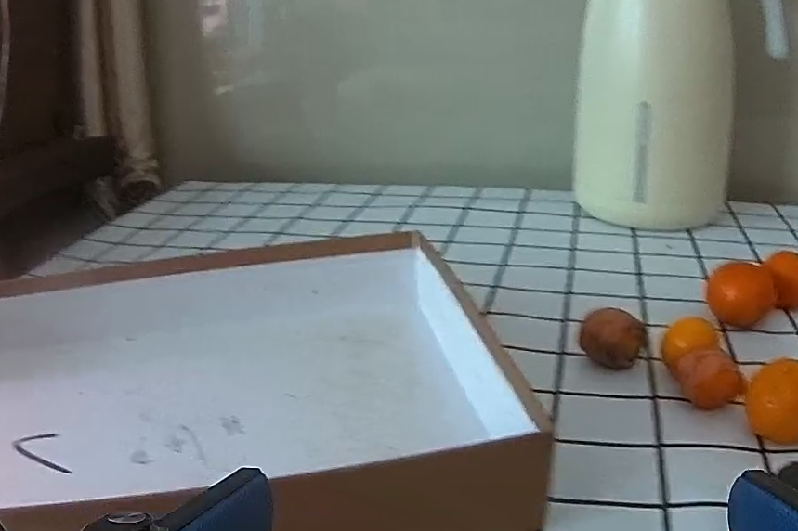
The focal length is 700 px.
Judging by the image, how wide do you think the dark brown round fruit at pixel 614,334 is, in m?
0.033
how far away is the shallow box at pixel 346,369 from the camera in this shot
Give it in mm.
343
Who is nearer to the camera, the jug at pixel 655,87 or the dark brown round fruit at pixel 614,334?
dark brown round fruit
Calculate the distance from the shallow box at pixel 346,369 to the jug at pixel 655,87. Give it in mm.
321
